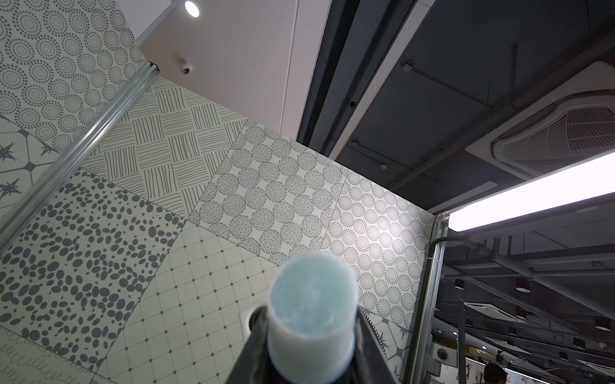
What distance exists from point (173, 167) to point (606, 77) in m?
2.078

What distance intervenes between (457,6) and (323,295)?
2549 mm

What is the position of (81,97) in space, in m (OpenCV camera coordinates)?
(-0.575, -0.228, 0.632)

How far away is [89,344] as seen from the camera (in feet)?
1.848

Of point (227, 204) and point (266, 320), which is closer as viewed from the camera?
point (266, 320)

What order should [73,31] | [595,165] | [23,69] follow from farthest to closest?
[73,31] → [23,69] → [595,165]

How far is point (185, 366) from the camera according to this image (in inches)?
22.89

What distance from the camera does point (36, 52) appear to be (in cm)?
50.0

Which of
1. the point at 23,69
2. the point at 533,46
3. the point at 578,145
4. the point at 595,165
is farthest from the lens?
the point at 533,46

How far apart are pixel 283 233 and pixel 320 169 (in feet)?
0.712

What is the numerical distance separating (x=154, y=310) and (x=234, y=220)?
0.260 m

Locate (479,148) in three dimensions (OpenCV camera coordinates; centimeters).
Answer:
(145.1, -34.8, 208.4)

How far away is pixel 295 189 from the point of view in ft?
2.462

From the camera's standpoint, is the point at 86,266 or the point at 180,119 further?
the point at 180,119

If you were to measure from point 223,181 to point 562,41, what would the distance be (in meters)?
2.499

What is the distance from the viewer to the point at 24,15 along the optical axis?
457 mm

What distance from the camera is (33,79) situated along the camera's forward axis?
51.6 cm

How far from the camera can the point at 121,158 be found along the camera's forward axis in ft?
2.295

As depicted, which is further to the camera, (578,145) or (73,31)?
(578,145)

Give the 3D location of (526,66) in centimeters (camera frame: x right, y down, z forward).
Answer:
(179.0, -96.6, 197.6)

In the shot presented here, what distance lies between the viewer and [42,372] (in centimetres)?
53.7

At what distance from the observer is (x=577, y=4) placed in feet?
4.985

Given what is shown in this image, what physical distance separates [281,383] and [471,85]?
2.978m
